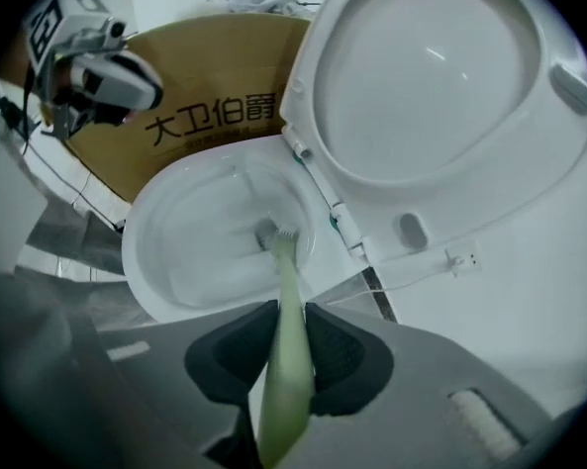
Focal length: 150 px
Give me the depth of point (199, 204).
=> 33.2 cm.
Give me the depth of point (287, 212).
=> 37.1 cm.
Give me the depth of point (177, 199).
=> 28.8 cm.
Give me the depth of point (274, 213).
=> 41.0 cm.
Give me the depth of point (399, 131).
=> 11.8 cm.
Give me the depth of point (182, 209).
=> 30.5 cm.
